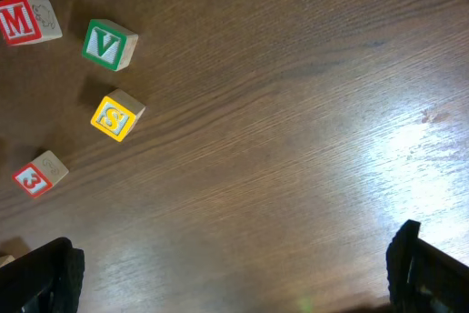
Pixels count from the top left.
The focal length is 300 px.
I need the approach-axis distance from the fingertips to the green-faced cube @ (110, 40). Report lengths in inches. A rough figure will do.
about 7 in
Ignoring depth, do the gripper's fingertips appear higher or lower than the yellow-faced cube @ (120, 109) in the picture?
lower
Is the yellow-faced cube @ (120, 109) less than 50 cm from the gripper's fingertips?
yes
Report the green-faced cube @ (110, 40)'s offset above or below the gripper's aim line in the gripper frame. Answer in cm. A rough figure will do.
5 cm up
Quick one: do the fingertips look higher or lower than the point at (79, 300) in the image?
higher
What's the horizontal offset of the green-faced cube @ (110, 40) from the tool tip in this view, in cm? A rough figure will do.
9 cm left
